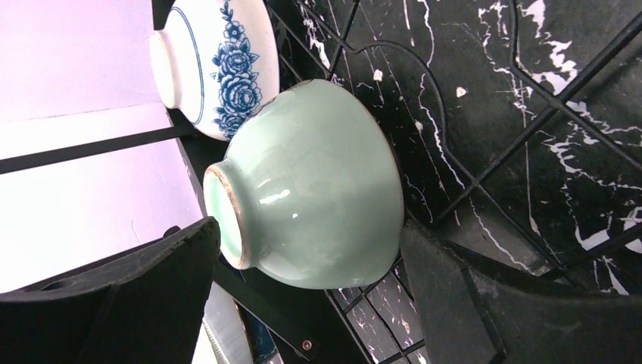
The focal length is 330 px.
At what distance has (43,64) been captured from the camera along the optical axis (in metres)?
0.442

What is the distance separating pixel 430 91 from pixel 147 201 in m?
0.558

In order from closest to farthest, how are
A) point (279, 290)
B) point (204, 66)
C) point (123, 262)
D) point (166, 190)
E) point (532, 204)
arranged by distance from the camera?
point (123, 262)
point (532, 204)
point (204, 66)
point (279, 290)
point (166, 190)

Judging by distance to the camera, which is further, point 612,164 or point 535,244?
point 535,244

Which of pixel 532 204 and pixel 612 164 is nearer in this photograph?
pixel 612 164

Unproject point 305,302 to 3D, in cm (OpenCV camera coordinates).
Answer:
(-0.6, 7.7, 21.5)

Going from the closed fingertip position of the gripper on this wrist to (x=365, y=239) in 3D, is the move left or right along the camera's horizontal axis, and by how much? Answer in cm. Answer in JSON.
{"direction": "right", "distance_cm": 2.3}

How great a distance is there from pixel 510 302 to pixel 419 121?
10.7 centimetres

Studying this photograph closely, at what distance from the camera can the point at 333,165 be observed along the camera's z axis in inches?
5.04

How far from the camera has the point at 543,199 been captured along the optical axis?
4.79 inches

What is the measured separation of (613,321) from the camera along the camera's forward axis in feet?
0.152

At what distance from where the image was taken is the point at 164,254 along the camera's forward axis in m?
0.098

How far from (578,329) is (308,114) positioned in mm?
108

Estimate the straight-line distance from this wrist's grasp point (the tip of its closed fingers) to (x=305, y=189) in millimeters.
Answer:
27

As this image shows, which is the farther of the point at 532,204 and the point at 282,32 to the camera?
the point at 282,32

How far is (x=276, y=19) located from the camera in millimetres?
234

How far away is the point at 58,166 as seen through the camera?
1.758ft

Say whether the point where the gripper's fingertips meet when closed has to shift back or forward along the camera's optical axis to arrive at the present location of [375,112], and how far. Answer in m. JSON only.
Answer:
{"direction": "forward", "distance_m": 0.032}

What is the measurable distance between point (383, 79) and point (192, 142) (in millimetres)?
176

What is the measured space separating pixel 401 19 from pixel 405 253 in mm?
108

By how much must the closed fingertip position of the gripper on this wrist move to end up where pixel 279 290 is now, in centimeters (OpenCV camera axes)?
(-2.1, 5.2, 6.6)

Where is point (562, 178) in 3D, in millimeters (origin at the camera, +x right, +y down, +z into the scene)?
(88, -2, 115)

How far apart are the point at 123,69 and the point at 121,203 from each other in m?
0.221

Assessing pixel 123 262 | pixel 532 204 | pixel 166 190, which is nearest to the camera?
pixel 123 262

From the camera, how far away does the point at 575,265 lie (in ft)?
0.389

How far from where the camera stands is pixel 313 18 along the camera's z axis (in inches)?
7.99

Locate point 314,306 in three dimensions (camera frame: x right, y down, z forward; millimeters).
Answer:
(0, 80, 216)
